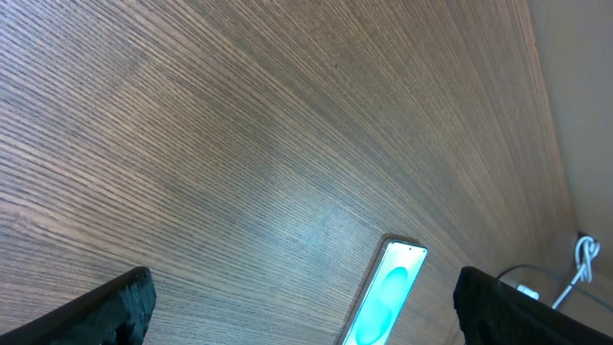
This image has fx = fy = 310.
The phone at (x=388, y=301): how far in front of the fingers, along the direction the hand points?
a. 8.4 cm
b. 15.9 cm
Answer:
b. 15.9 cm
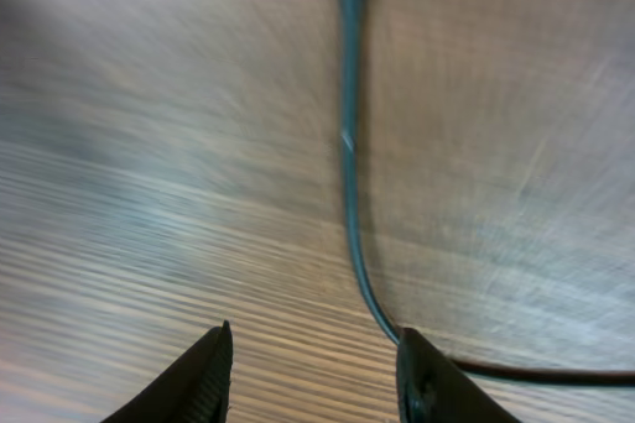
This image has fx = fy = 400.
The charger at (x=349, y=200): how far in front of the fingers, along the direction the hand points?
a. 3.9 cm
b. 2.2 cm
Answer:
a. 3.9 cm
